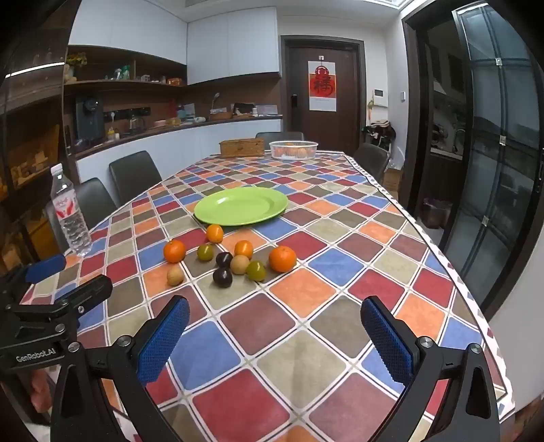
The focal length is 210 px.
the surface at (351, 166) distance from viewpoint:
0.910m
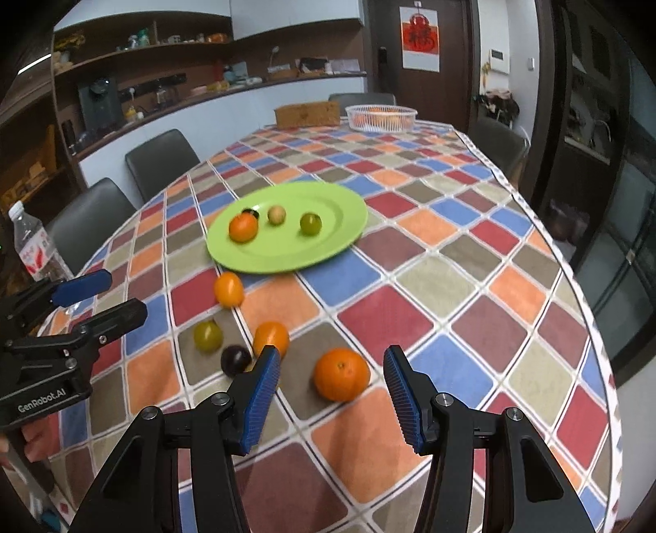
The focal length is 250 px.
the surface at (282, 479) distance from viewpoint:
0.134m
